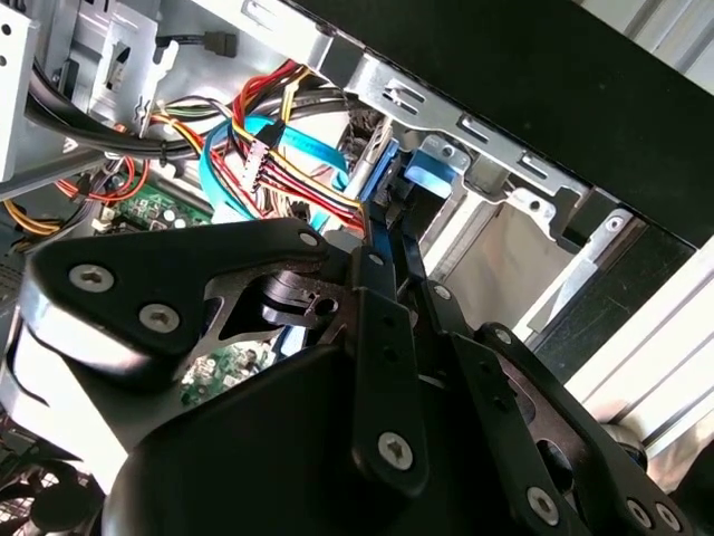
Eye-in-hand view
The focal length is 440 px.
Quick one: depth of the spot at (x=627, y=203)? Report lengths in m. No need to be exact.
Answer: Somewhere near 0.13 m.
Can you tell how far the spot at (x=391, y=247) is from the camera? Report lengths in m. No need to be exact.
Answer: The spot at (x=391, y=247) sits about 0.14 m away.
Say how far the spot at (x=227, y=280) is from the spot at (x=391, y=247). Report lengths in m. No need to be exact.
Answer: Around 0.07 m.
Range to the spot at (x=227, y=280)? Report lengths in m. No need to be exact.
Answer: The depth is 0.09 m.
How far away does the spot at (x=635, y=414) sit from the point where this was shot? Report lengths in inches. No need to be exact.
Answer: About 15 in from the camera.
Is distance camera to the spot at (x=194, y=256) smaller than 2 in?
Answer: no
